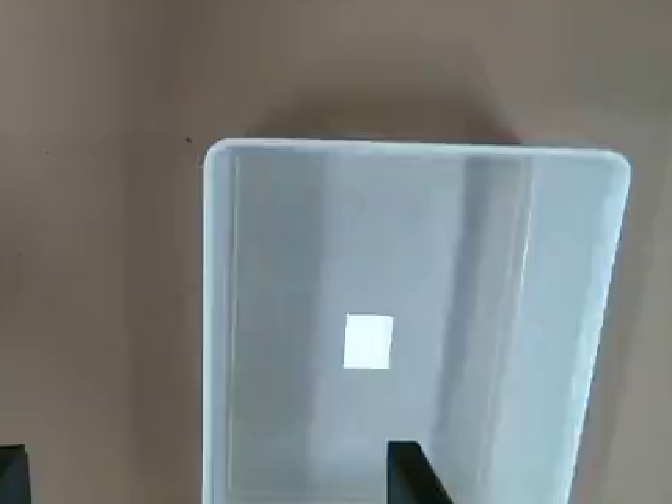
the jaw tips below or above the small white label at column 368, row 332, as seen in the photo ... below
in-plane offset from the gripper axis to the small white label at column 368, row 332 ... 3.9 inches right; 2.2 inches down
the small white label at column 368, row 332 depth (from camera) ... 18.3 inches
